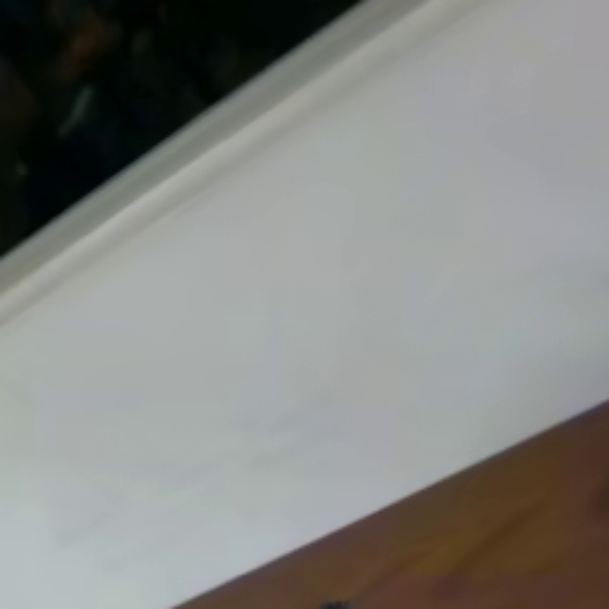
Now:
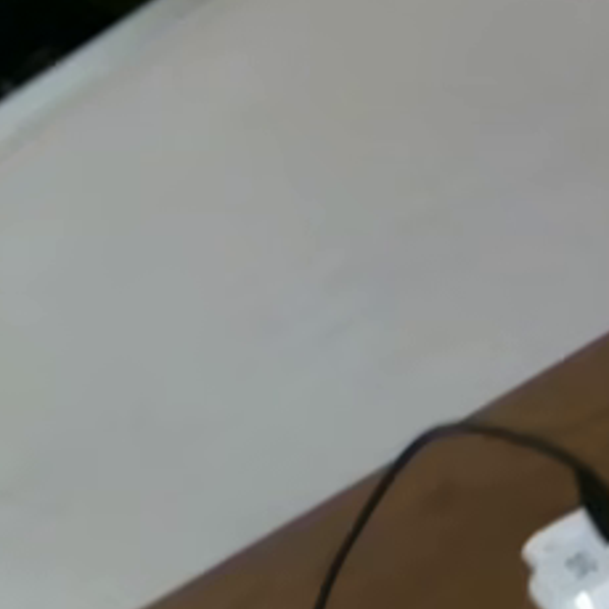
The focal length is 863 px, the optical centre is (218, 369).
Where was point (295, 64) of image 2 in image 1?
out of view
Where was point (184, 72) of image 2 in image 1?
[517, 37]
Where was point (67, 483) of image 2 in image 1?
[355, 413]
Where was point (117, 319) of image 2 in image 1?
[417, 279]
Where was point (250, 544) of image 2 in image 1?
[517, 451]
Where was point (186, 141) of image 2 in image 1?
[510, 108]
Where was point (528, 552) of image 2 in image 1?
out of view
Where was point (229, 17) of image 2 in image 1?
out of view
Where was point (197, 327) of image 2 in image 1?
[495, 281]
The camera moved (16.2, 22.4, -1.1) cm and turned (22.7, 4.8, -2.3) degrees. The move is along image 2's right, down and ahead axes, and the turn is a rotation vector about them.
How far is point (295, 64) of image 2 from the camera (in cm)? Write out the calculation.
Match in image 1: out of view, so can't triangulate
Depth by eye: about 58.4 cm
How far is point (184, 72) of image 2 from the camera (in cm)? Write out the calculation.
Match in image 1: (517, 37)
Lens distortion: small
With the camera's turn undone = (517, 37) rotated by (-22.7, -4.8, 2.3) degrees = (427, 407)
Shift in y = 407 - 72 = 335 px
Pixels from centre = 407 - 369 = 38 px
Depth = (focal length * move down - pixels from centre * move ahead) / shift = (863 * 22.4 - 38 * (-1.1)) / 335 = (19331.2 - (-41.8)) / 335 = 19373 / 335 = 57.8 cm
